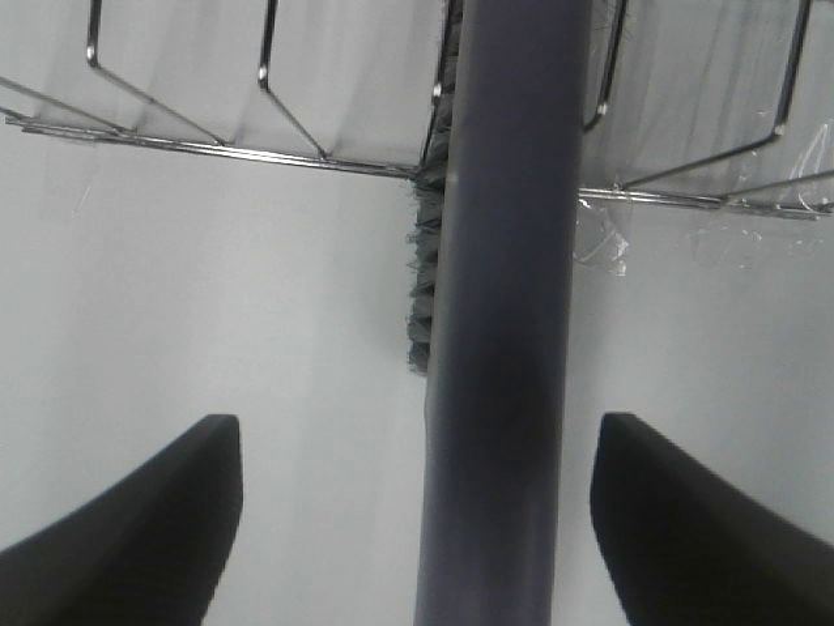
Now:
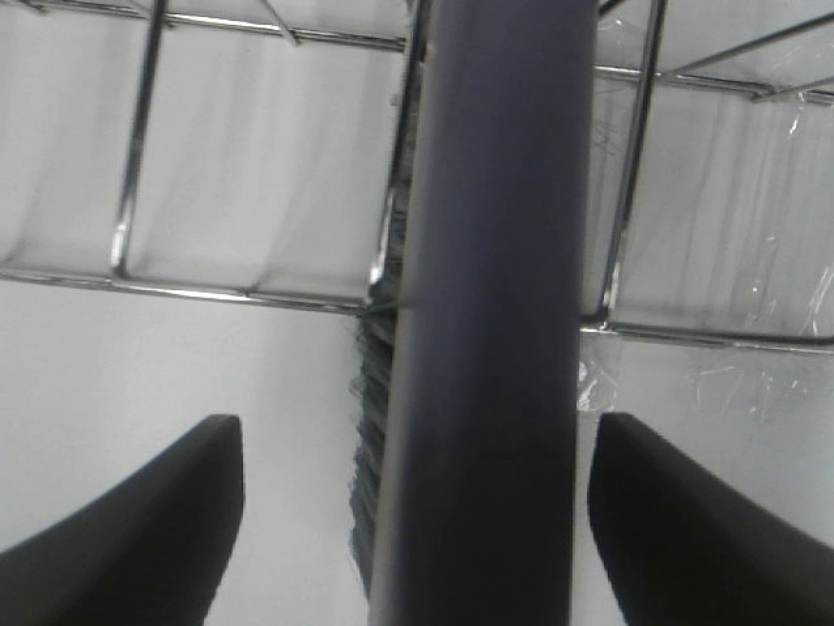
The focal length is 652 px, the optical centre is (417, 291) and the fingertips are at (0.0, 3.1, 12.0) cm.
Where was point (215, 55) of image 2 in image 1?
out of view
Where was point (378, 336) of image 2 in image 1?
[428, 200]
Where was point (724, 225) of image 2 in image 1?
[725, 102]
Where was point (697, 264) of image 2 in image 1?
[700, 137]
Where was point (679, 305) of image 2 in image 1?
[683, 172]
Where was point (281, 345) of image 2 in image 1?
[352, 206]
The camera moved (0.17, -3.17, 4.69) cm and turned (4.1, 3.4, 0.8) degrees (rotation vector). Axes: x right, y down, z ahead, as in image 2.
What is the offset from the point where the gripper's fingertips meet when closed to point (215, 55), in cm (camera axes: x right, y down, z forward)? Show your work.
In image 1: out of view, so can't triangulate
Depth: about 19.8 cm
Right of the camera = (x - centre x) * depth / focal length = (215 - 417) * 19.8 / 652 = -6.1 cm
Down from the camera = (y - centre y) * depth / focal length = (55 - 291) * 19.8 / 652 = -7.2 cm
Offset = (right, down, depth) - fingertips = (-6.1, -7.2, 19.8) - (0.0, 3.1, 12.0) = (-6.1, -10.3, 7.8) cm
Between the fingers? no
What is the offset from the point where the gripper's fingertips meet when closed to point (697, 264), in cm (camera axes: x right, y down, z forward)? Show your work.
In image 1: (700, 137)
Lens distortion: small
With the camera's turn undone = (700, 137) rotated by (-4.1, -3.4, -0.8) degrees = (650, 185)
Shift in y = 185 - 264 = -79 px
Pixels from centre = 185 - 291 = -106 px
Depth = (focal length * move down - pixels from centre * move ahead) / shift = (652 * (-3.17) - (-106) * 4.69) / (-79) = (-2066.84 - (-497.14)) / (-79) = -1569.7 / (-79) = 19.9 cm
Right of the camera = (x - centre x) * depth / focal length = (697 - 417) * 19.9 / 652 = 8.5 cm
Down from the camera = (y - centre y) * depth / focal length = (264 - 291) * 19.9 / 652 = -0.8 cm
Offset = (right, down, depth) - fingertips = (8.5, -0.8, 19.9) - (0.0, 3.1, 12.0) = (8.5, -3.9, 7.9) cm
Between the fingers? no
